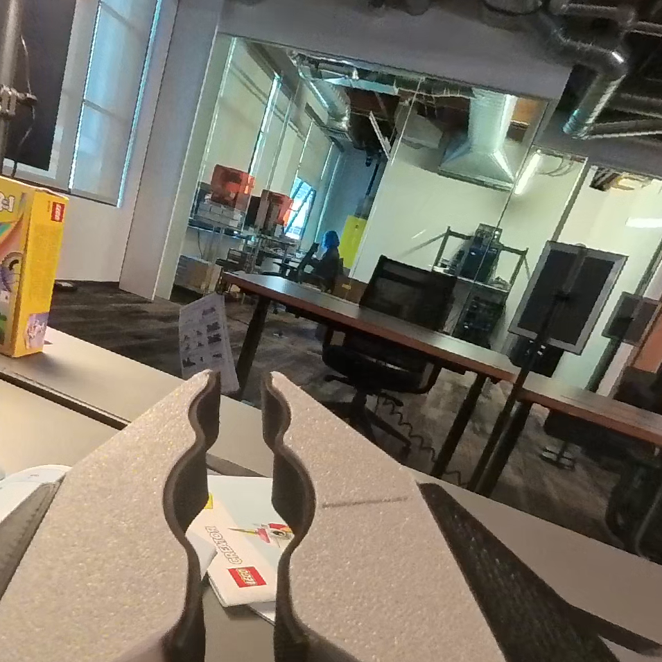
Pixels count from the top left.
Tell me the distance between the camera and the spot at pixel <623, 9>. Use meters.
approximately 4.348 m
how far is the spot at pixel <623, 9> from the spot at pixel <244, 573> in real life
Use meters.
approximately 4.936 m
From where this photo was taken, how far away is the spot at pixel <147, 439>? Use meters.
approximately 0.101 m
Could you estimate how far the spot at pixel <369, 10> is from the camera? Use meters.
approximately 5.039 m
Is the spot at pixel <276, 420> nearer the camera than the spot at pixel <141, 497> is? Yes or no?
no
